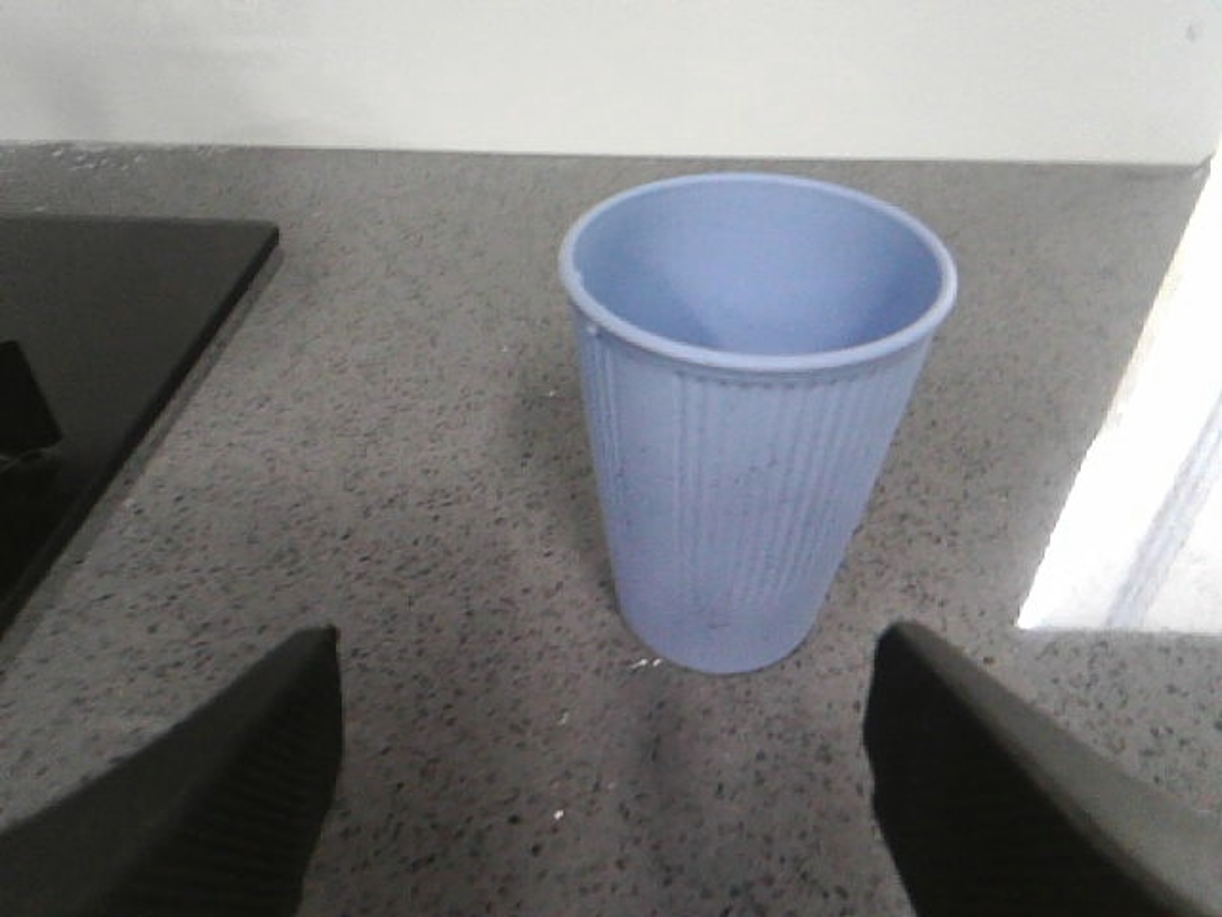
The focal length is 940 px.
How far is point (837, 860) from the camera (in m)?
0.207
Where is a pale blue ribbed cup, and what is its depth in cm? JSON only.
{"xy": [757, 314], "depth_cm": 24.2}
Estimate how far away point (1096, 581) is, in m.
0.272
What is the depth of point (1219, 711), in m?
0.239
